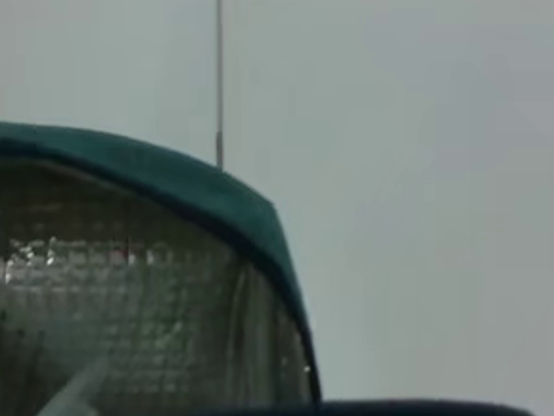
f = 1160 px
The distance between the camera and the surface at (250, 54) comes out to 22.7 inches.
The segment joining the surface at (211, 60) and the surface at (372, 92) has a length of 4.9 inches.
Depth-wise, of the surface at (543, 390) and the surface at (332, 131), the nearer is the surface at (543, 390).
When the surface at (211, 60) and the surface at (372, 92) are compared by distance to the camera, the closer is the surface at (372, 92).
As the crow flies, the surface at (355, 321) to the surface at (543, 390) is 4.2 inches.
